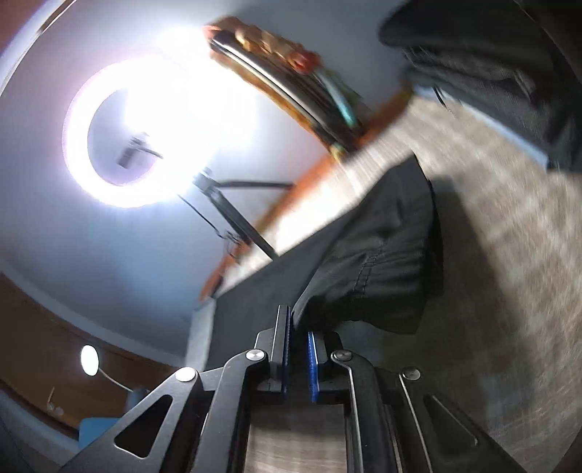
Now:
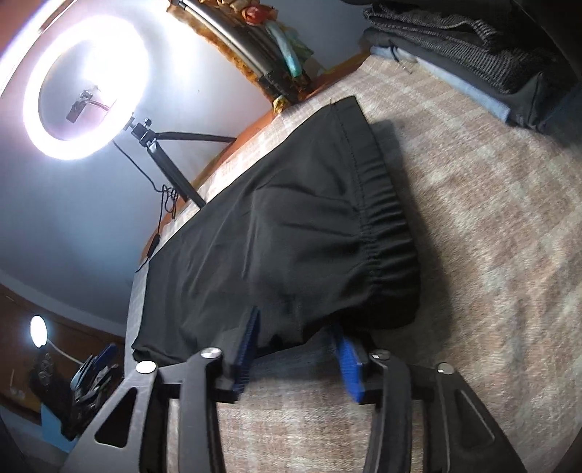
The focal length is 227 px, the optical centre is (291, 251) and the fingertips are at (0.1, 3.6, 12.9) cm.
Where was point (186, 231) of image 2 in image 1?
[258, 278]
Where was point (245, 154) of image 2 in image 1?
[309, 202]
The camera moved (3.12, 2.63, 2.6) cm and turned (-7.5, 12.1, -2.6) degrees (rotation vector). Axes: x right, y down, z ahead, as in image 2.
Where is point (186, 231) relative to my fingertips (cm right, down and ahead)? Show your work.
Same point in image 1: (258, 278)
Lens distortion: too large to triangulate
Depth ≈ 32.4 cm
Right of the camera ≈ -16.3 cm
Down from the camera ≈ -3.1 cm
From the fingertips = (right, down, depth) − fingertips = (-16.3, -3.1, 32.4) − (0.1, 3.6, 12.9) = (-16.4, -6.7, 19.5) cm
If I closed now, would that point be between the fingertips? no
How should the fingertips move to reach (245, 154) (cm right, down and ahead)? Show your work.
Same point in image 1: (309, 202)
Lens distortion: too large to triangulate
Depth ≈ 31.5 cm
Right of the camera ≈ -6.9 cm
Down from the camera ≈ -14.5 cm
From the fingertips = (right, down, depth) − fingertips = (-6.9, -14.5, 31.5) − (0.1, 3.6, 12.9) = (-7.0, -18.1, 18.6) cm
If I closed now, would that point be between the fingertips? no
